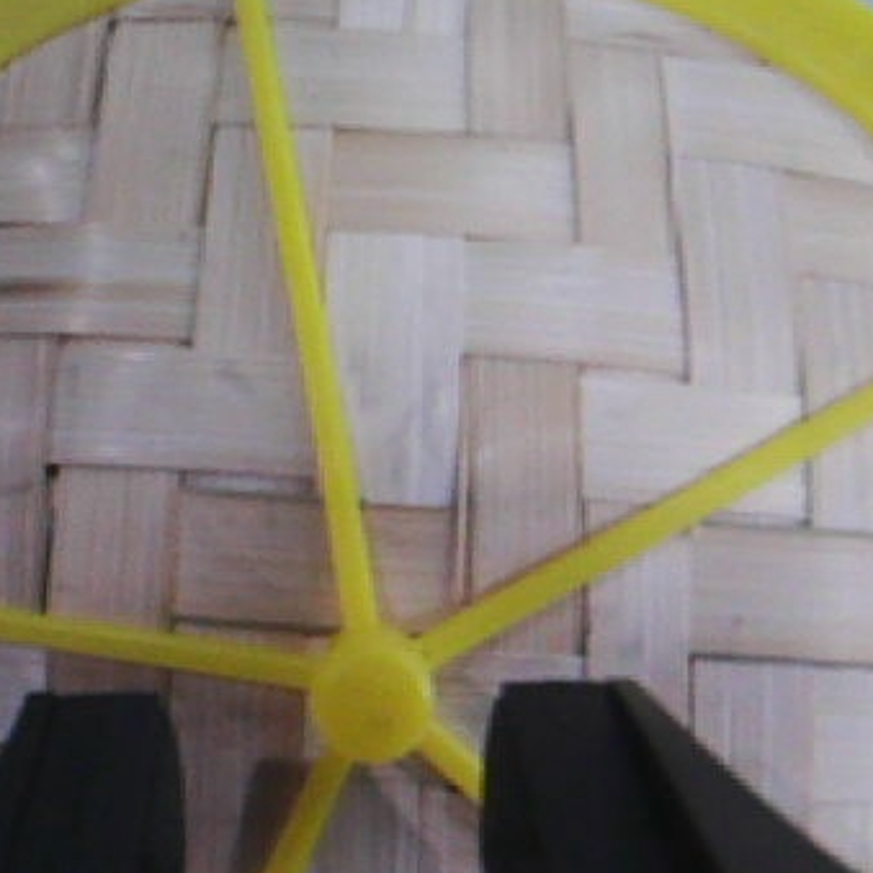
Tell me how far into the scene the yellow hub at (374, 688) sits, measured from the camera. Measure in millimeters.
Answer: Roughly 145 mm.
